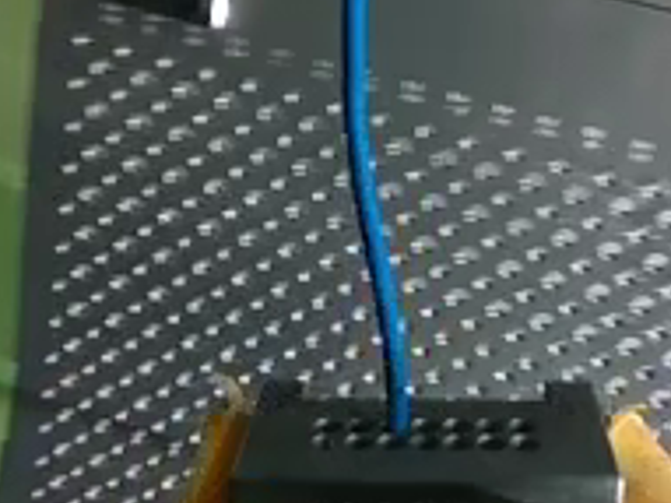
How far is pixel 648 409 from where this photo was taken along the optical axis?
18.35 inches

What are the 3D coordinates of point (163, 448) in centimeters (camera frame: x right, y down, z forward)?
(-8.8, 10.1, 54.3)

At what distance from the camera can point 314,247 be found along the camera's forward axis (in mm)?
489

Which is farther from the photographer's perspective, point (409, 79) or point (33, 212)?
point (33, 212)

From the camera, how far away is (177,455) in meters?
0.541

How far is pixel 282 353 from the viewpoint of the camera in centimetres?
50.9

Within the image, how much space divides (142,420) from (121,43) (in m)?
0.186

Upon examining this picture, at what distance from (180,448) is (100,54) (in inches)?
7.72

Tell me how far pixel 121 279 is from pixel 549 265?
20.8cm

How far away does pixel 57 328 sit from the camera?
0.539 metres

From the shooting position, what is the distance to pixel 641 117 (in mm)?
433

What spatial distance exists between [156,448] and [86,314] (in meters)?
0.077

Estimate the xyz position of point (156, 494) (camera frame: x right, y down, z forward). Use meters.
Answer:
(-0.093, 0.126, 0.551)

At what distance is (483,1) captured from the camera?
0.439 metres

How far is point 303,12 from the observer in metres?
0.460

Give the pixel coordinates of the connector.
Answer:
[426, 473]

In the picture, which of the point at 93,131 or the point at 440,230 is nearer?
the point at 440,230

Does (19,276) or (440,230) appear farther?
(19,276)
